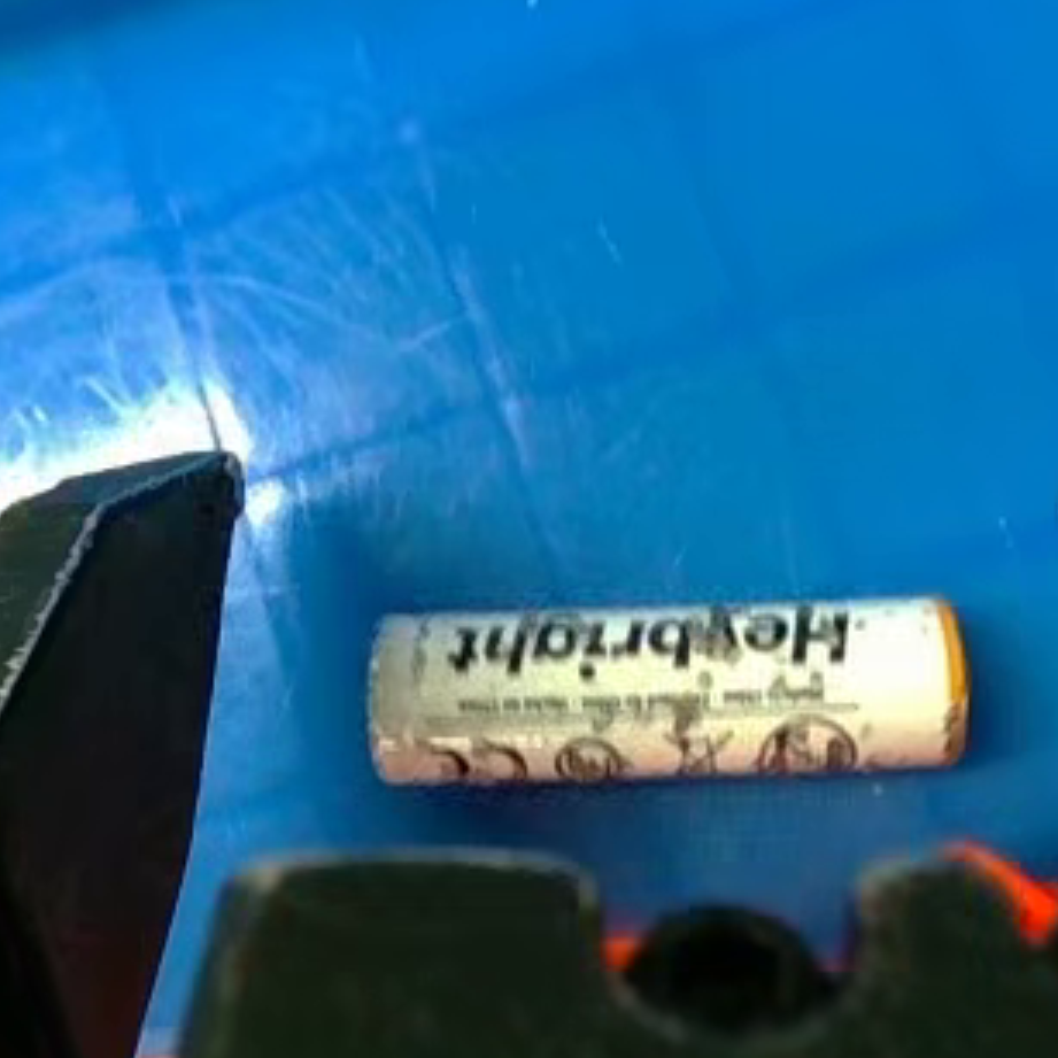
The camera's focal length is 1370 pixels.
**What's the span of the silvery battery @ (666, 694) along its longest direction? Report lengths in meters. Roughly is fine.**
It's 0.05 m long.

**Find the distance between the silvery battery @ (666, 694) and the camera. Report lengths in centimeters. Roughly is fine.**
10 cm.

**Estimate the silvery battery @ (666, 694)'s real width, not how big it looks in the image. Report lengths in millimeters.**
13 mm

